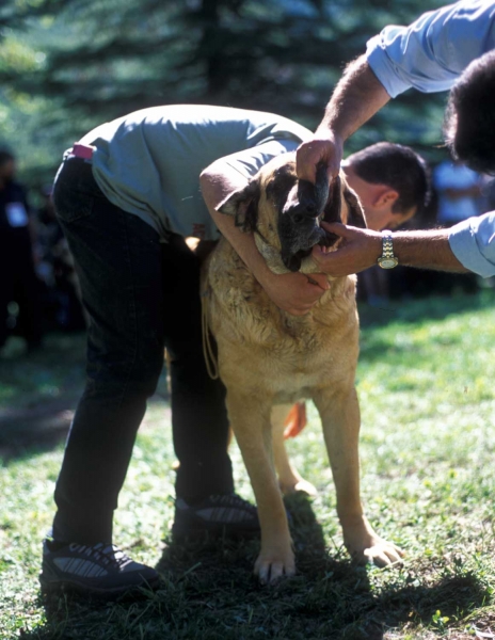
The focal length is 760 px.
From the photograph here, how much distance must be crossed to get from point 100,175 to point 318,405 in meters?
1.25

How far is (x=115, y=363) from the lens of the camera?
2.88 metres

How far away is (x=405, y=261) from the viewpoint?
2.57 metres

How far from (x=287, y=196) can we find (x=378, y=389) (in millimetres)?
3280

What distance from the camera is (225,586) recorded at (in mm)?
2922

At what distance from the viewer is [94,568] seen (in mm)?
2857

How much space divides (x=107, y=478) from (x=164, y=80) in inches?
320

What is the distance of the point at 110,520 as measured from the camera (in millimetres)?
2988

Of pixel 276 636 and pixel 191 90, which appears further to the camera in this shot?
pixel 191 90

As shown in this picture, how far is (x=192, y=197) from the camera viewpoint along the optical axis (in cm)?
303

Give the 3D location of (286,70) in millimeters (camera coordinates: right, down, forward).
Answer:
(523, -3344, 10234)

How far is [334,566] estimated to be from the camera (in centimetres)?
295

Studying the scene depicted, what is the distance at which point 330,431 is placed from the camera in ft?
10.1

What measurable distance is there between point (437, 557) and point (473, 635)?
56 cm

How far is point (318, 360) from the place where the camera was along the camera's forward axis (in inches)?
117

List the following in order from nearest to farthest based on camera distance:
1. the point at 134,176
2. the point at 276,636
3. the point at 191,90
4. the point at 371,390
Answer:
the point at 276,636, the point at 134,176, the point at 371,390, the point at 191,90

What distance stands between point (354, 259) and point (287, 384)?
646 mm

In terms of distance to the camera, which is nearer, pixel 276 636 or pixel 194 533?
pixel 276 636

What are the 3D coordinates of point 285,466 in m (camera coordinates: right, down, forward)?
(0.19, 0.75, 3.88)

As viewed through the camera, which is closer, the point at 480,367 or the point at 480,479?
the point at 480,479

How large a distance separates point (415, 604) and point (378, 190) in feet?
6.70

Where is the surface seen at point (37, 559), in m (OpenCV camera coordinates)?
(-0.89, 1.02, 3.24)

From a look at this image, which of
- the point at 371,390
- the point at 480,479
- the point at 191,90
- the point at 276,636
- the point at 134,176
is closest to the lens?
the point at 276,636
